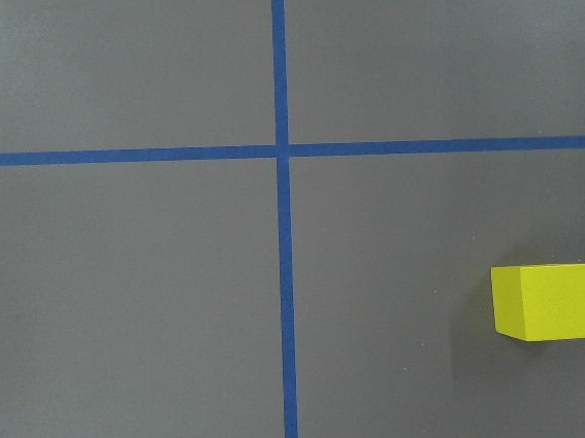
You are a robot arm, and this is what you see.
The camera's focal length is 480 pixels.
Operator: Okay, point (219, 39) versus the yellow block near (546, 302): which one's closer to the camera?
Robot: yellow block near (546, 302)
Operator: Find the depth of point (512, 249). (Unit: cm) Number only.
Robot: 37.0
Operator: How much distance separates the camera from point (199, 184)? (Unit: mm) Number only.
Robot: 377
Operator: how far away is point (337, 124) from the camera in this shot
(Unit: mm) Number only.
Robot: 381
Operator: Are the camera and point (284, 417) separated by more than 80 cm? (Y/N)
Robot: N
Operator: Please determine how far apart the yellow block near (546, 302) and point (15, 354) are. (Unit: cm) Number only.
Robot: 38.8
